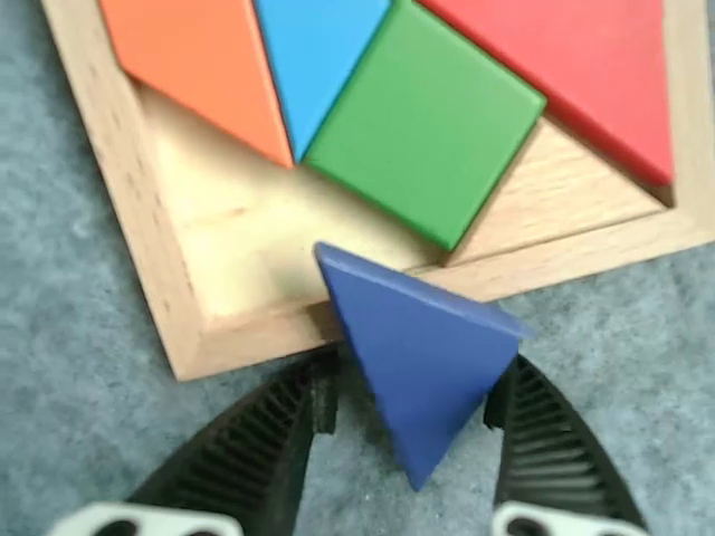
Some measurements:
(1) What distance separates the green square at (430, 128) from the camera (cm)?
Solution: about 9.6 cm
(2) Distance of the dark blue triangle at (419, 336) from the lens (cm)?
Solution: about 9.6 cm
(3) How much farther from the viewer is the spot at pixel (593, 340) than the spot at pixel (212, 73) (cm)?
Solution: about 3.2 cm
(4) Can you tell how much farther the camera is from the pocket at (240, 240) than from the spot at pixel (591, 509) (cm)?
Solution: about 2.6 cm
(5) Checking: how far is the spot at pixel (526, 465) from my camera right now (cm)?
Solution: about 8.5 cm
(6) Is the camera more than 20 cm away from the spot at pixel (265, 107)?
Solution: no
